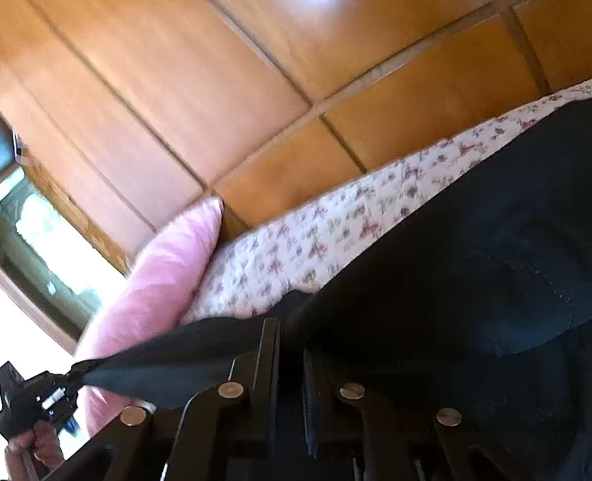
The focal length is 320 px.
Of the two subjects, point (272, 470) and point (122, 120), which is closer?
point (272, 470)

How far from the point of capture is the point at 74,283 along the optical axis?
280.3cm

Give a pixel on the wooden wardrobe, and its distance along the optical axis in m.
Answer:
[187, 41], 0.472 m

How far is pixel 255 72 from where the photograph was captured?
487 millimetres

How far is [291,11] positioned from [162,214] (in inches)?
25.61

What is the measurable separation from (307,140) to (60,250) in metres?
3.26

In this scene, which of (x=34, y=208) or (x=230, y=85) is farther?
(x=34, y=208)

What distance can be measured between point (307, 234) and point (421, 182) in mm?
200

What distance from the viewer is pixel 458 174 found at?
1.114ft

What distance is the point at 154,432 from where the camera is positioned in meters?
0.06

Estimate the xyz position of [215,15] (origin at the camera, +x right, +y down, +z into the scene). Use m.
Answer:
(-0.135, -0.388, 0.427)

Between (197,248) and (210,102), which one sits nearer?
(210,102)

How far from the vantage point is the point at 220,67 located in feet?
1.62

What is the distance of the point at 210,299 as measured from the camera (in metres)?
0.59

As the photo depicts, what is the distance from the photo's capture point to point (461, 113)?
0.41m

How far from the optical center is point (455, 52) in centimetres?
35.6

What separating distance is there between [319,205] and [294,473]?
46.0 cm

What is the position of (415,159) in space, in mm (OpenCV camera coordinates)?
(181, -123, 442)

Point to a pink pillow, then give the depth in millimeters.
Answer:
(159, 291), 606 millimeters
